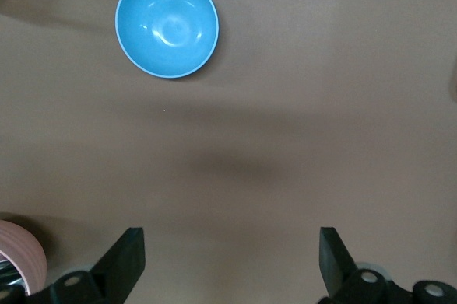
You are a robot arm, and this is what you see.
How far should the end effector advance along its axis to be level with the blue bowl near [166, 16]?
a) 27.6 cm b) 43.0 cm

a

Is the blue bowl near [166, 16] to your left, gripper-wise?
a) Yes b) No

a

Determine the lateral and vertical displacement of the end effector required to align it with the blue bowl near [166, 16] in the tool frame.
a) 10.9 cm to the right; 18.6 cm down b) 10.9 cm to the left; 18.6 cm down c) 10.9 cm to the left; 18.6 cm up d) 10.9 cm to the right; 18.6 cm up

c

